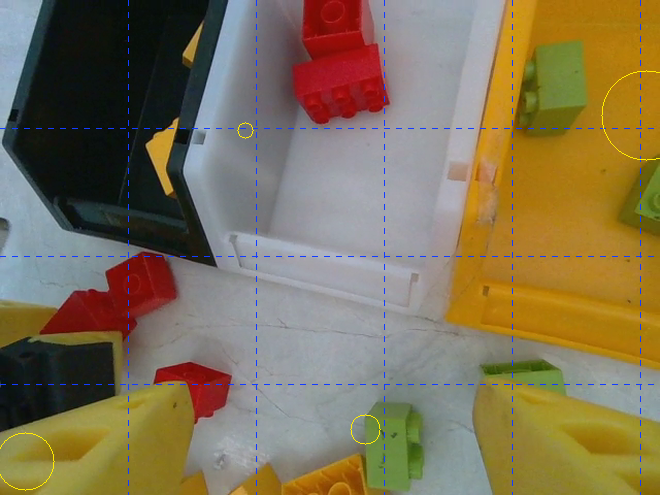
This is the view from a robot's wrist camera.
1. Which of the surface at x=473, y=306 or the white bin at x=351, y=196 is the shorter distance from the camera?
surface at x=473, y=306
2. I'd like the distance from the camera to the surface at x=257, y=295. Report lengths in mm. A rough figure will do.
249
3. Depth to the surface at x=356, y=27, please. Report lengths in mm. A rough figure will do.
213
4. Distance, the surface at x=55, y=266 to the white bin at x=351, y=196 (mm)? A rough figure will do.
230
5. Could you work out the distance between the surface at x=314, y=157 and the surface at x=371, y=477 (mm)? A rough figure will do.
175
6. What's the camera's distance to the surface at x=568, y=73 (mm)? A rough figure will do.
181
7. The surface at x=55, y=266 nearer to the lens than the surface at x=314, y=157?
No
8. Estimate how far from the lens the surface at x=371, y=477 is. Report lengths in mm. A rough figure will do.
185
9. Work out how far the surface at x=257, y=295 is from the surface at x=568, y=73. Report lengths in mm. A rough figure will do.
198
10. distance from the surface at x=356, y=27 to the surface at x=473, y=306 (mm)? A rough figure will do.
155
